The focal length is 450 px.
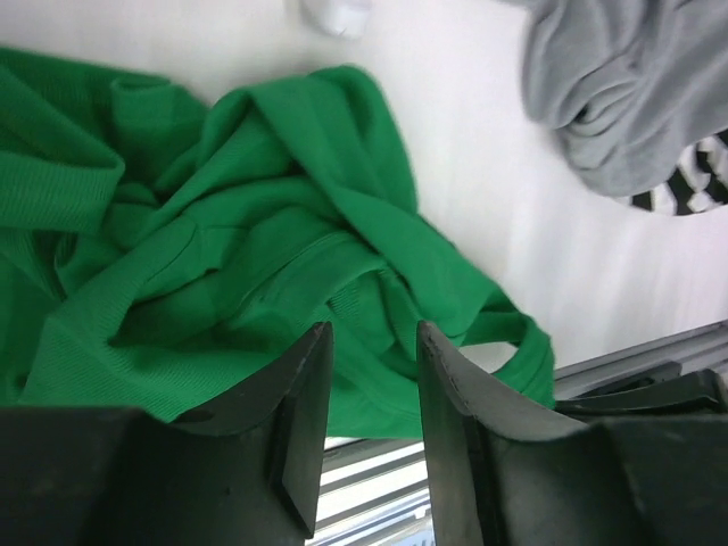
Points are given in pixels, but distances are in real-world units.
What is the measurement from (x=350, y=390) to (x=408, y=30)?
8.45 inches

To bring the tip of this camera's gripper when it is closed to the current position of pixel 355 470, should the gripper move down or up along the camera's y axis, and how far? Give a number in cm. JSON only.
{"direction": "down", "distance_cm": 12.8}

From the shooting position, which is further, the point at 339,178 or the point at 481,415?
the point at 339,178

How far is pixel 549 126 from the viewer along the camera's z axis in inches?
13.82

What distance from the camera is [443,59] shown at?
11.20 inches

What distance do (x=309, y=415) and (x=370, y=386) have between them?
0.15 metres

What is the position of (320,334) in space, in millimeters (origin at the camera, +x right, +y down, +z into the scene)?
(-14, 17, 126)

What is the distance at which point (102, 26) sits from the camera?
0.620 ft

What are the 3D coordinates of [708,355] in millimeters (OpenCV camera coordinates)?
(495, 120, 643)

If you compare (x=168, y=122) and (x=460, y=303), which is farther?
(x=460, y=303)

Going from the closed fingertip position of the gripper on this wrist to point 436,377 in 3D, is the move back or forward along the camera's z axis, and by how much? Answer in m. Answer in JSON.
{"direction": "back", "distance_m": 0.053}

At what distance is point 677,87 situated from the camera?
33.5 centimetres

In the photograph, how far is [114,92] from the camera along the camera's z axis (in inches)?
7.36

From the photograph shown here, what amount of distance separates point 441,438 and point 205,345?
0.492ft

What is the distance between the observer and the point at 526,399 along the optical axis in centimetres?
8.2

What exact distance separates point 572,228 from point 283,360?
0.36 metres

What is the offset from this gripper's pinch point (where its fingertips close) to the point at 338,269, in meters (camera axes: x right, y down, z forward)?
(-0.016, -0.021, 0.065)

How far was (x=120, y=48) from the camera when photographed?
0.636 ft

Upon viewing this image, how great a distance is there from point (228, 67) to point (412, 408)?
8.29 inches

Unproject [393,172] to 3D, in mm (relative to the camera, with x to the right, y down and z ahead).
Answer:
(13, -57, 250)

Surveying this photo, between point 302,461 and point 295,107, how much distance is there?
16.4 cm

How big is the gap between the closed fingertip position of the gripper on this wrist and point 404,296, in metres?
0.09

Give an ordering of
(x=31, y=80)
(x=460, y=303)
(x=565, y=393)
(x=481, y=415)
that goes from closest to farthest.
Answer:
(x=481, y=415) → (x=31, y=80) → (x=460, y=303) → (x=565, y=393)

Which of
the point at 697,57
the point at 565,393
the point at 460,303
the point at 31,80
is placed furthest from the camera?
the point at 565,393

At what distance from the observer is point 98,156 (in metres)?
0.17

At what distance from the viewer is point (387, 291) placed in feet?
0.78

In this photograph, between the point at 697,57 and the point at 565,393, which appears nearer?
the point at 697,57
